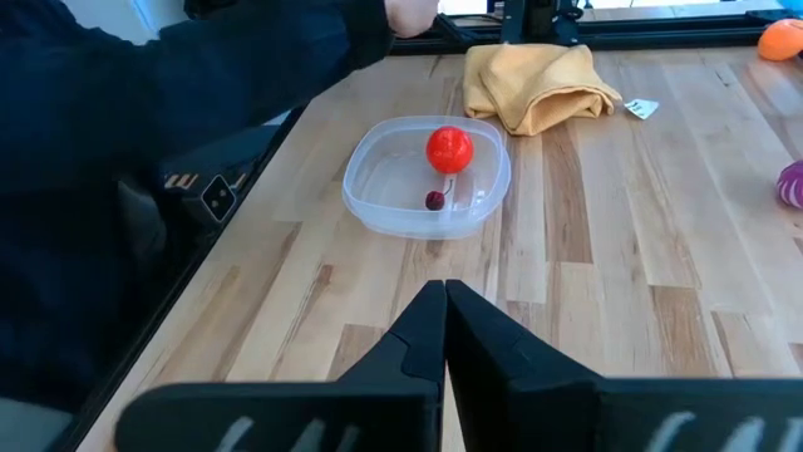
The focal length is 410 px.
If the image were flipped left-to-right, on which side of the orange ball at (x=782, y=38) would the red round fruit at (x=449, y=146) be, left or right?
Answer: Right
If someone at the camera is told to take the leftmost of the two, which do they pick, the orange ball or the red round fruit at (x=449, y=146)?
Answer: The red round fruit
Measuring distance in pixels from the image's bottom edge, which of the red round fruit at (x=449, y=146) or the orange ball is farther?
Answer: The orange ball
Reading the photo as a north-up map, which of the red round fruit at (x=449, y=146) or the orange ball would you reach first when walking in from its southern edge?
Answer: The red round fruit
